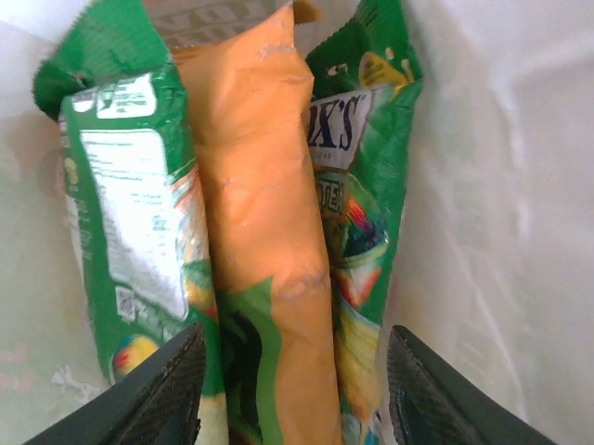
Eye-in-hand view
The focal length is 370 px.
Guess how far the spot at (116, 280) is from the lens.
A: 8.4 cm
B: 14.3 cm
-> B: 14.3 cm
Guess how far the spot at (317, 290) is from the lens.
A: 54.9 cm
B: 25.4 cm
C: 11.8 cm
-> C: 11.8 cm
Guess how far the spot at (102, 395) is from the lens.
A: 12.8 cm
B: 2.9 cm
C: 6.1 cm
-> C: 6.1 cm
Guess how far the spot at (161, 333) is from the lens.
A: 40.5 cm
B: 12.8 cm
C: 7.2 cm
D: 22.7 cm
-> B: 12.8 cm
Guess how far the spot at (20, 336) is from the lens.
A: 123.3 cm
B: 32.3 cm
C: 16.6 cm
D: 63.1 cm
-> C: 16.6 cm
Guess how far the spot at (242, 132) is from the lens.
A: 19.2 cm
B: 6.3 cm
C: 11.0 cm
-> C: 11.0 cm
